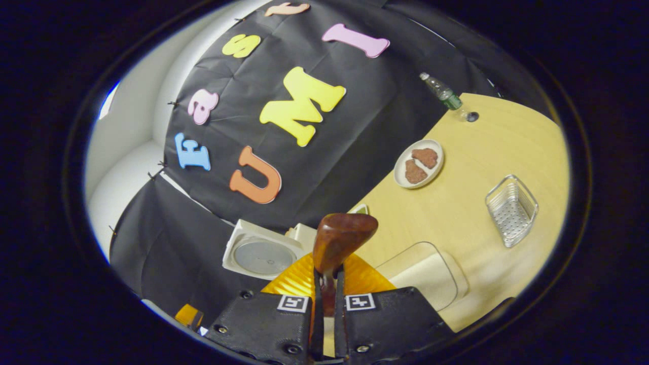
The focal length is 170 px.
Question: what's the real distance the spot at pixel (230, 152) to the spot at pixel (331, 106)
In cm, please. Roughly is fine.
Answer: about 59 centimetres

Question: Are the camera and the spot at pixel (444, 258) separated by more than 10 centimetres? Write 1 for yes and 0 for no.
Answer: 1

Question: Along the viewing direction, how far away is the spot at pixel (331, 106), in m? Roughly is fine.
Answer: about 0.62 metres

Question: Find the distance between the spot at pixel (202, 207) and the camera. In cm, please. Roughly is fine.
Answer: about 76 centimetres

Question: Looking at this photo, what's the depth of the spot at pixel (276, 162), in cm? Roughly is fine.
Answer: about 79 centimetres

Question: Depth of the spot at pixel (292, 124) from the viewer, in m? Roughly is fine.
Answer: about 0.69 metres

